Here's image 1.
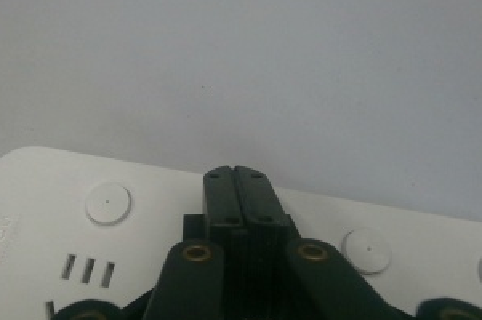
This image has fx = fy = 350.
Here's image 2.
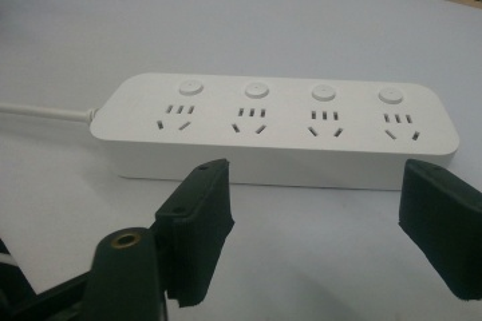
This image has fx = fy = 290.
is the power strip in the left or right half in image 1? Left.
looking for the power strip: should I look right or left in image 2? Right.
